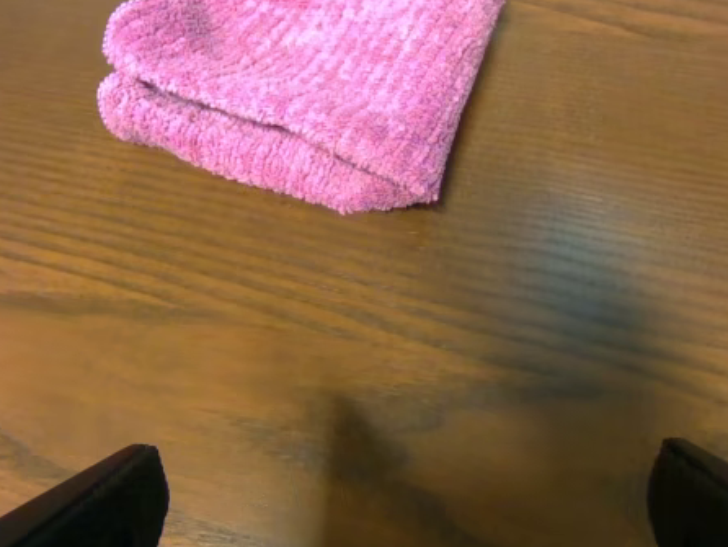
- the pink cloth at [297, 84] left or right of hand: left
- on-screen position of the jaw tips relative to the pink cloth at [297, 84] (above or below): below
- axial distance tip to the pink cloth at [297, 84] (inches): 6
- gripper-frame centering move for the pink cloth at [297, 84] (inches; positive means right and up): -2, 2
